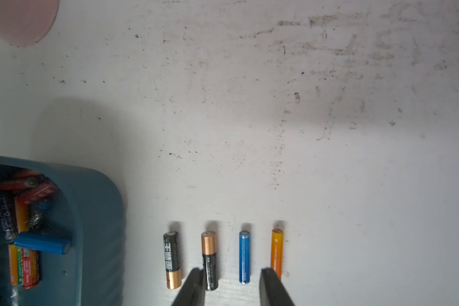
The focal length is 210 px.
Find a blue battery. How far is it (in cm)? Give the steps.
Position in the image: (244, 234)
Edge pixels: (244, 230), (244, 283)
Apparent size = 283 − 230 = 53 px
True size ≈ 4.6 cm
Distance from the camera = focal length × true size ÷ apparent size = 210 × 4.6 ÷ 53 = 18.2 cm
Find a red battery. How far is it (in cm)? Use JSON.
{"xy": [34, 194], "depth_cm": 22.2}
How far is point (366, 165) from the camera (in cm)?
18.0
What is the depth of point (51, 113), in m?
0.23
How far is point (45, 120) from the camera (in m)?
0.23
